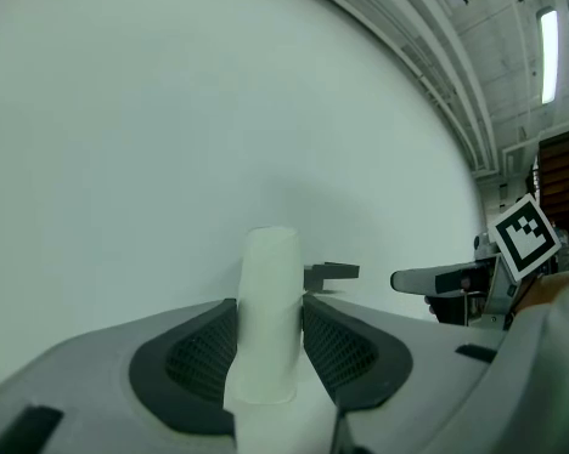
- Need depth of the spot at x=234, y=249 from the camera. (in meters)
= 0.285
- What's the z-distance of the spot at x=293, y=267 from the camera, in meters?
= 0.119
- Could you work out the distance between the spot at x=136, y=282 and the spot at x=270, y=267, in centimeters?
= 22.4
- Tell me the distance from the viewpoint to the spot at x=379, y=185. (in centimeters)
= 51.3
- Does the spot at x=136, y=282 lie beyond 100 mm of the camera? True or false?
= true
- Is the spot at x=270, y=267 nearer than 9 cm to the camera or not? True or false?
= false
